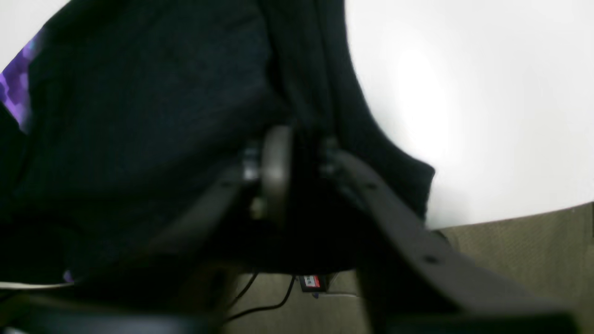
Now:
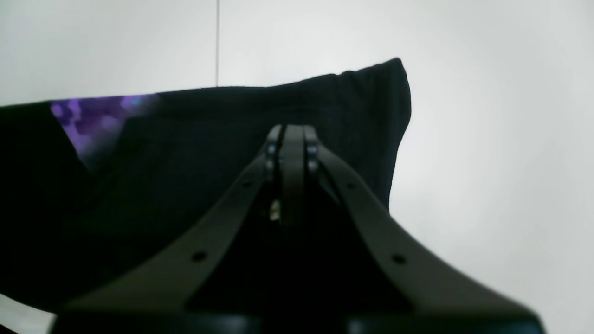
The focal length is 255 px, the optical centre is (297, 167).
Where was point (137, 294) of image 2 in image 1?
on the gripper
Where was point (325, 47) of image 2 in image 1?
out of view
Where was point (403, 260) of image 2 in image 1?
on the gripper
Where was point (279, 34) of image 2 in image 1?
out of view
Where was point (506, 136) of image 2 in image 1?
out of view
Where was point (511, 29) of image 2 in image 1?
out of view
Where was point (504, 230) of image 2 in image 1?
out of view
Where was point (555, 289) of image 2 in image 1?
out of view
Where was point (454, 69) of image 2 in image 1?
out of view
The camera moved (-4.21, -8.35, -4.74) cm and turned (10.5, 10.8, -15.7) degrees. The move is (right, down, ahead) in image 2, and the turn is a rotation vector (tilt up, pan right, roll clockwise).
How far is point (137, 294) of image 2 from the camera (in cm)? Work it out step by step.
Same point in image 1: it moves with the camera, so can't triangulate
Depth by eye ≈ 4.6 cm
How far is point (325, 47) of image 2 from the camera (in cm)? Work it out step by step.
Same point in image 1: out of view, so can't triangulate
Depth by eye ≈ 20.1 cm
